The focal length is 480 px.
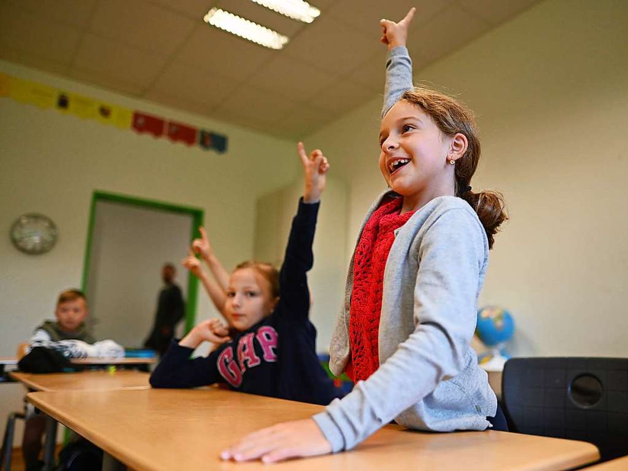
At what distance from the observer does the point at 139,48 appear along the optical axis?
358 cm

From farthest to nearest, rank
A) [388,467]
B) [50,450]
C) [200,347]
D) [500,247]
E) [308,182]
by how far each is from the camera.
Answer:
1. [200,347]
2. [500,247]
3. [50,450]
4. [308,182]
5. [388,467]

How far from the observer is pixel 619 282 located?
2.36 metres

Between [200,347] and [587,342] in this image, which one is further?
[200,347]

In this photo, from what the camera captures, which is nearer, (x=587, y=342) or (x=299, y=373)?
(x=299, y=373)

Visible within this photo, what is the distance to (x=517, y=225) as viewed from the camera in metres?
2.89

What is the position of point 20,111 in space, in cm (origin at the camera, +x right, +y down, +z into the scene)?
(-236, -100, 385)

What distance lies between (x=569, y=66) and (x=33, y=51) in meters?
3.77

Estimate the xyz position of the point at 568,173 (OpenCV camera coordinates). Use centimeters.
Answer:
(142, -35, 267)

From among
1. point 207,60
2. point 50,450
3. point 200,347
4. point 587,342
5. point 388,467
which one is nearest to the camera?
point 388,467

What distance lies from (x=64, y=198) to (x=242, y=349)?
311 centimetres

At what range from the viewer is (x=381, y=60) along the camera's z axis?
11.7 ft

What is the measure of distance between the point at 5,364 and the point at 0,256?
1.81 m

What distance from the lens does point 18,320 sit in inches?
143

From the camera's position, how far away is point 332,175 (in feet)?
14.8

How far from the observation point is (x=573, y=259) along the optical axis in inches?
102

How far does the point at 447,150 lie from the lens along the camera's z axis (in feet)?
2.90

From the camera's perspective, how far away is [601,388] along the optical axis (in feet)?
3.42

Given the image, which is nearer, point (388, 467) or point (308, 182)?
point (388, 467)

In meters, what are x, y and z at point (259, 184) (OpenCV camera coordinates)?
(-0.57, -0.54, 5.05)

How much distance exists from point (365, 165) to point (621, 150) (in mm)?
2034

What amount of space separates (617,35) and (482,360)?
6.19 feet

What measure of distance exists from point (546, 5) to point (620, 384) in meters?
2.65
